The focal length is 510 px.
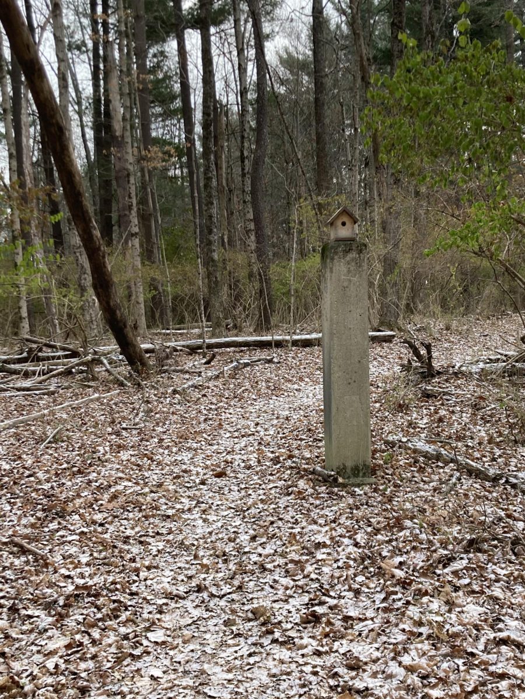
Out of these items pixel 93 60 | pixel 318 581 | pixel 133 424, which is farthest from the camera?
pixel 93 60

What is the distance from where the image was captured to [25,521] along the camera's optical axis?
397cm

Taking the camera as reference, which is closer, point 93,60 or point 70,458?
point 70,458

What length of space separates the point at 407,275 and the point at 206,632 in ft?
39.5

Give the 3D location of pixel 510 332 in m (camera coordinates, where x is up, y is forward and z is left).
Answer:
(0.40, 11.70, -5.69)

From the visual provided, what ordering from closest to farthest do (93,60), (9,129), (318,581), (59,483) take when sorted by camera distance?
(318,581), (59,483), (9,129), (93,60)

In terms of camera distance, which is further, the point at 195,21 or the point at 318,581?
the point at 195,21

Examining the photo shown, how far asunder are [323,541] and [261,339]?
25.4 ft

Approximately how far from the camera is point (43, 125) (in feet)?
22.2

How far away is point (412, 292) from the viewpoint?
1405 centimetres

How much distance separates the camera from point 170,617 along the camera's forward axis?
2977 millimetres

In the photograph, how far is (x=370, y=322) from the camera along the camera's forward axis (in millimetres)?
12773

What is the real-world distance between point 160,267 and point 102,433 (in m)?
11.1

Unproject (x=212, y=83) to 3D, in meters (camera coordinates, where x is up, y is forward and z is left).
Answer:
(6.54, 12.50, 1.24)

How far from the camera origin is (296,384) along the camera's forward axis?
28.2 feet

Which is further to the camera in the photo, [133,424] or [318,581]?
[133,424]

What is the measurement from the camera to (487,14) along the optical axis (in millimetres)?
17641

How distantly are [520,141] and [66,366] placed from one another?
7.56 metres

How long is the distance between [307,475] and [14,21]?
6201mm

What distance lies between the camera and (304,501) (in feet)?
14.1

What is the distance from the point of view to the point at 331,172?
2523 cm

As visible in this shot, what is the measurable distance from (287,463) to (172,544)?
5.43 ft

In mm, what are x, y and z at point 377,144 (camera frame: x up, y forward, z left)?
(4840, 12008, -2706)
